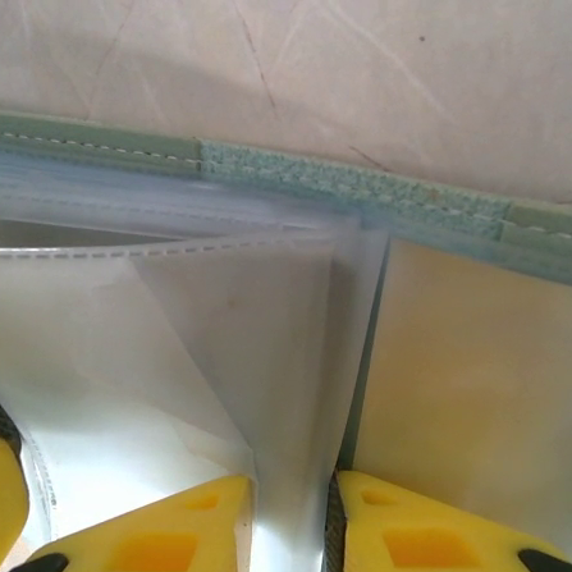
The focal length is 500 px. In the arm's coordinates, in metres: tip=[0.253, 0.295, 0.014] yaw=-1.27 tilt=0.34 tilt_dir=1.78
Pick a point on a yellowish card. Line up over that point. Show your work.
Yellowish card: at (494, 384)
Going straight down, the gripper lands at: (289, 498)
Error right in the picture ≈ 0.030 m
Error up in the picture ≈ 0.030 m
Picture right, in the arm's axes = (cos(yaw), sin(yaw)) = (cos(-1.27), sin(-1.27)) = (0.296, -0.955)
Picture up, in the arm's axes = (-sin(yaw), cos(yaw)) = (0.955, 0.296)
Move = error right · picture right + error up · picture up = 0.030 · (0.296, -0.955) + 0.030 · (0.955, 0.296) = (0.038, -0.020) m
Target = tip + move = (0.253, 0.295) + (0.038, -0.020) = (0.291, 0.275) m
Distance to move = √(0.038² + (-0.020)²) = 0.043 m
Already lined up (within 0.02 m)? 0.043 ≥ 0.02, so no
